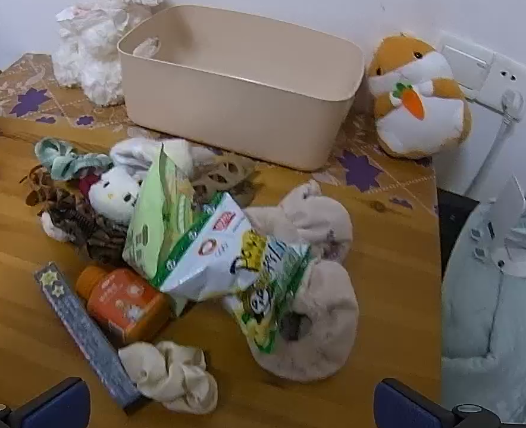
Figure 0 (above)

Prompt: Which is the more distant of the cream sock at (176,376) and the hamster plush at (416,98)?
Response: The hamster plush.

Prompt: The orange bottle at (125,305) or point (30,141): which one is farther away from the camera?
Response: Point (30,141).

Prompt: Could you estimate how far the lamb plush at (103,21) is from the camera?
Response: 54.4 centimeters.

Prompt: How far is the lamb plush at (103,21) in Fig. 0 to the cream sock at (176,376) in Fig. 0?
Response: 47.7 centimeters.

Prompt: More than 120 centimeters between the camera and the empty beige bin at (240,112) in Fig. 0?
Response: No.

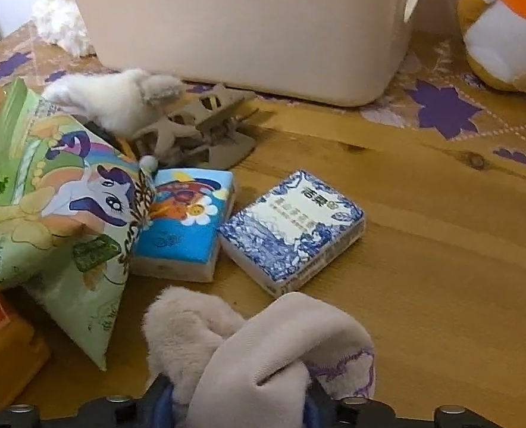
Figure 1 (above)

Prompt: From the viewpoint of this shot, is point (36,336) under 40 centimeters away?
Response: Yes.

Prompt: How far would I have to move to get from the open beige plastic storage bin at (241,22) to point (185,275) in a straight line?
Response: 18.5 centimeters.

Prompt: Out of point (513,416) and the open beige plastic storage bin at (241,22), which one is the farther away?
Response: The open beige plastic storage bin at (241,22).

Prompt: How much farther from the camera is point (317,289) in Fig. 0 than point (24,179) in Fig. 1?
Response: 18.9 centimeters.

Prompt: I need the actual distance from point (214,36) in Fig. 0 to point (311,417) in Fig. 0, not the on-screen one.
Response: 55.5 centimeters.

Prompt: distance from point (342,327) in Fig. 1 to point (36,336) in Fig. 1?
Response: 15.3 centimeters.

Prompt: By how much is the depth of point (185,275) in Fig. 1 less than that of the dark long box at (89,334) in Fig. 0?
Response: 12.3 centimeters.

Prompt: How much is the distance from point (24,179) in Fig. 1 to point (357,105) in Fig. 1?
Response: 24.1 centimeters.

